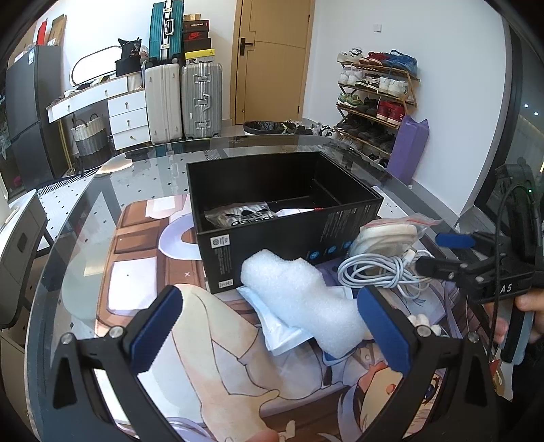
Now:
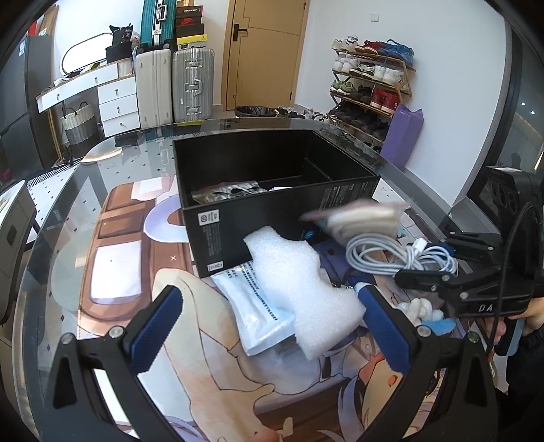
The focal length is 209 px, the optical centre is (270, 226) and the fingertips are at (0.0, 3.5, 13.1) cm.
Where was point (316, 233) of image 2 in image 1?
[321, 254]
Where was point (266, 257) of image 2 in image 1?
[272, 276]
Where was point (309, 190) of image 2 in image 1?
[314, 215]
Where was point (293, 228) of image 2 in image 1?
[300, 248]
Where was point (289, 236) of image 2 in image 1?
[296, 255]
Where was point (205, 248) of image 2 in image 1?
[217, 267]
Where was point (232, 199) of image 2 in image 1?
[242, 224]
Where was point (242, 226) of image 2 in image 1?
[251, 247]
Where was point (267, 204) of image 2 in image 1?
[275, 228]
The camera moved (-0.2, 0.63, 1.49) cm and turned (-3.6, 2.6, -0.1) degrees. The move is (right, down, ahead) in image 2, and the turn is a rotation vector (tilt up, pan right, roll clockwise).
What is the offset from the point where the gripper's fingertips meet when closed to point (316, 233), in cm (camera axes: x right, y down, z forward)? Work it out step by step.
Match in image 1: (321, 254)
Lens distortion: small
Without the rotation = (321, 254) rotated by (3.6, -2.6, 0.1) degrees = (311, 241)
Shift in y = 241 − 233 = 8 px, too small to triangulate
Estimated depth ≈ 18.8 cm
Right of the camera = (x − centre x) × depth / focal length = (316 − 270) × 18.8 / 209 = 4.1 cm
Down from the camera = (y − centre y) × depth / focal length = (233 − 226) × 18.8 / 209 = 0.6 cm
From the fingertips = (right, down, depth) − fingertips = (4.1, 0.6, 18.8) − (0.0, 3.5, 13.1) = (4.1, -2.9, 5.7) cm
Would the fingertips close on that exact spot? no
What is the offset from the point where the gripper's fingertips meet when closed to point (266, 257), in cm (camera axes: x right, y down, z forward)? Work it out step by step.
Match in image 1: (272, 276)
Lens distortion: small
Without the rotation = (272, 276) rotated by (3.6, -2.6, 0.1) degrees = (262, 262)
Shift in y = 262 − 257 = 5 px, too small to triangulate
Estimated depth ≈ 13.2 cm
Right of the camera = (x − centre x) × depth / focal length = (266 − 270) × 13.2 / 209 = -0.3 cm
Down from the camera = (y − centre y) × depth / focal length = (257 − 226) × 13.2 / 209 = 2.0 cm
From the fingertips = (right, down, depth) − fingertips = (-0.3, 2.0, 13.2) − (0.0, 3.5, 13.1) = (-0.3, -1.5, 0.1) cm
Would the fingertips close on that exact spot? maybe
